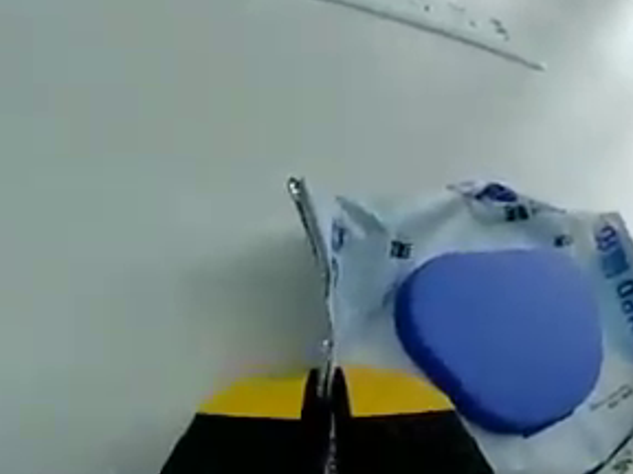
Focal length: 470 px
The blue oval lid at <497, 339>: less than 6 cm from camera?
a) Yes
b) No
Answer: b
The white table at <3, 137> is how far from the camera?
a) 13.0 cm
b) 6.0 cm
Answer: a
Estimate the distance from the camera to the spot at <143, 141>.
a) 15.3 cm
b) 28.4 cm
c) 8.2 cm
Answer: a
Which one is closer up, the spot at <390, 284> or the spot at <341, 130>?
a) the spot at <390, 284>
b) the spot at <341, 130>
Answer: a
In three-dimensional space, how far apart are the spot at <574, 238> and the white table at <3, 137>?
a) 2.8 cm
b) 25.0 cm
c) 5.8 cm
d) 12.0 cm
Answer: b
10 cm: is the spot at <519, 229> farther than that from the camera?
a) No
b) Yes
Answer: b
